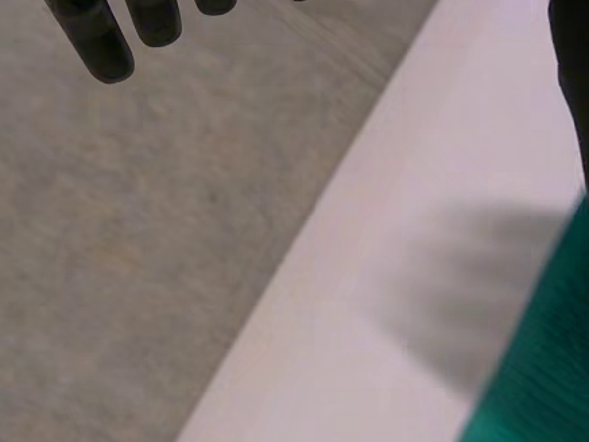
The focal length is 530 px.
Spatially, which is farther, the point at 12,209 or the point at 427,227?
the point at 12,209

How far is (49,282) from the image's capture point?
0.529 meters

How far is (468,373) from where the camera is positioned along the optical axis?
0.234m

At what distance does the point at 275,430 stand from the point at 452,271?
0.179 metres

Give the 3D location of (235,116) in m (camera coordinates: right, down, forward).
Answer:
(-0.061, -0.109, 0.550)

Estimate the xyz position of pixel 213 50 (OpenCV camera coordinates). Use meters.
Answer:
(-0.082, -0.175, 0.537)

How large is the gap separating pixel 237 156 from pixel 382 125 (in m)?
0.153

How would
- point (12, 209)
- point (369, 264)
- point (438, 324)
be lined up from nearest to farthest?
1. point (438, 324)
2. point (369, 264)
3. point (12, 209)

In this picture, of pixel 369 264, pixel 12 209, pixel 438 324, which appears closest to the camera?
pixel 438 324

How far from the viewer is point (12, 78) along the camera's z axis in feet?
1.639

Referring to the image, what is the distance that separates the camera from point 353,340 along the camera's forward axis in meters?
0.343

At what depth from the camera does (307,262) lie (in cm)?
50.4

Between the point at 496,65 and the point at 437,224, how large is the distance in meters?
0.131

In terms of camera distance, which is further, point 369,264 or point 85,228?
point 85,228

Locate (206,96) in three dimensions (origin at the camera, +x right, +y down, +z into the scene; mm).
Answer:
(-89, -128, 542)

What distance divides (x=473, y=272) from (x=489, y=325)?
3.7 cm

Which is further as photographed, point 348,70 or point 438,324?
point 348,70

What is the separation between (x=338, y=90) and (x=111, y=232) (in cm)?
28.0

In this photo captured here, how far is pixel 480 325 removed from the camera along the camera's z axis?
243mm

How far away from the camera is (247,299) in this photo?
1.887 feet

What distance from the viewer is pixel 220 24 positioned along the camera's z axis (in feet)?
1.760

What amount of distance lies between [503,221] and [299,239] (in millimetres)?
314

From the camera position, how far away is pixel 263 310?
1.804 feet
